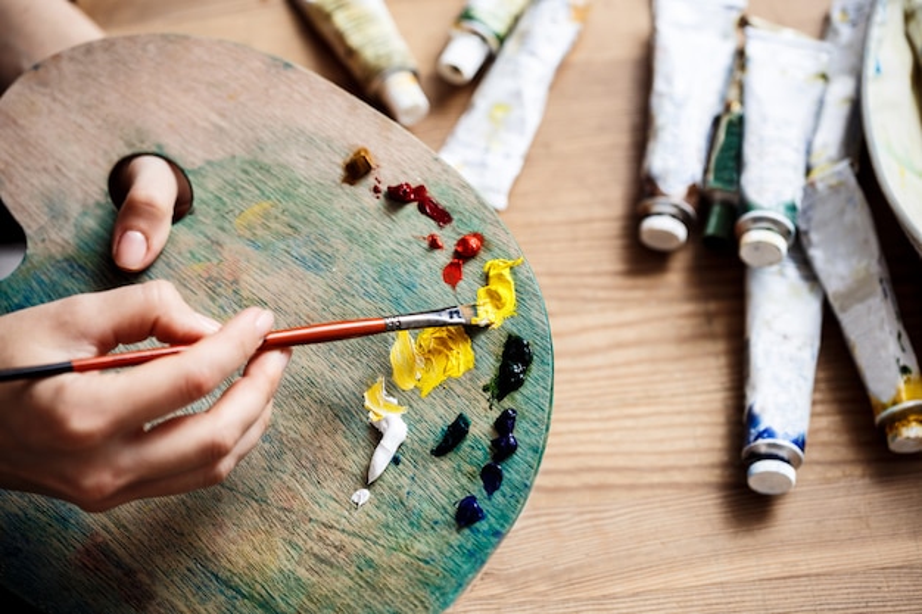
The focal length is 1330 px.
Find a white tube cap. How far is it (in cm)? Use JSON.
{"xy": [404, 97], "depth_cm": 60.7}
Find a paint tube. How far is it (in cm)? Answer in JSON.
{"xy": [781, 370], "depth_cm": 55.7}
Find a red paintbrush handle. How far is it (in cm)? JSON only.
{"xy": [268, 342], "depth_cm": 44.5}
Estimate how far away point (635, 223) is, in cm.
60.6
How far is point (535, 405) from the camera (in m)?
0.476
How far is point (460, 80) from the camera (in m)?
0.628
